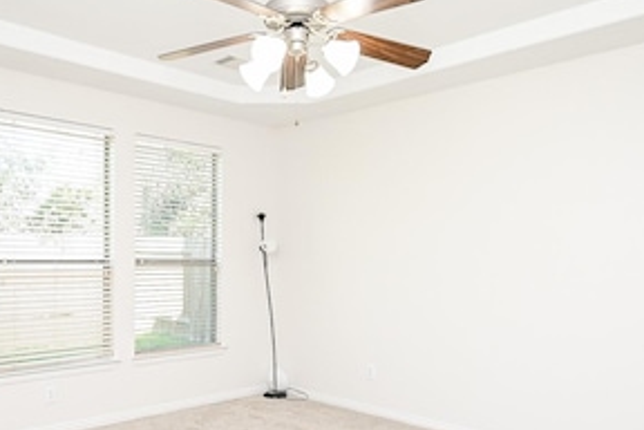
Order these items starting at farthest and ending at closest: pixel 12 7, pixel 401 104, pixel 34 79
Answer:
1. pixel 401 104
2. pixel 34 79
3. pixel 12 7

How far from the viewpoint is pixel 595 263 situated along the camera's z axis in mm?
4070

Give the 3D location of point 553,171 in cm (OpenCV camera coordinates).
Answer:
(148, -26, 429)

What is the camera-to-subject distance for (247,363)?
18.6 feet

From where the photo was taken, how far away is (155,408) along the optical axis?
486 centimetres

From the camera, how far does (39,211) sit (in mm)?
4296

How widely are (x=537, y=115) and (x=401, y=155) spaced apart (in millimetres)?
1100

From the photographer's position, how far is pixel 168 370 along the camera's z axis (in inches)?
197

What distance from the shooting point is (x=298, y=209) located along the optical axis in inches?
230

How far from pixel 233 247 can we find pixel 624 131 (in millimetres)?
3169

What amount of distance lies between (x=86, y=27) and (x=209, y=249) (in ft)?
7.27

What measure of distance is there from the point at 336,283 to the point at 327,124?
1405 mm

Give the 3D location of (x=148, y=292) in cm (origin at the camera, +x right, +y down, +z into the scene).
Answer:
(-142, 64, 497)

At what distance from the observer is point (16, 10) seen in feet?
11.8

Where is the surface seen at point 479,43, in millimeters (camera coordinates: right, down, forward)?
(968, -1057, 4185)

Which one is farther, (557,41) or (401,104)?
(401,104)

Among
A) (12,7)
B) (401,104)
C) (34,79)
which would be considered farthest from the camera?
(401,104)

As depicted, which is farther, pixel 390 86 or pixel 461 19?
pixel 390 86

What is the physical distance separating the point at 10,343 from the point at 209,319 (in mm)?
1789

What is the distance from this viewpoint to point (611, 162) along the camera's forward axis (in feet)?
13.3

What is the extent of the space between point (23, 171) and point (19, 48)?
85cm

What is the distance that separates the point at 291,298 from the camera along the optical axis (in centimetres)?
583

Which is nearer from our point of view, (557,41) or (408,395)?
(557,41)
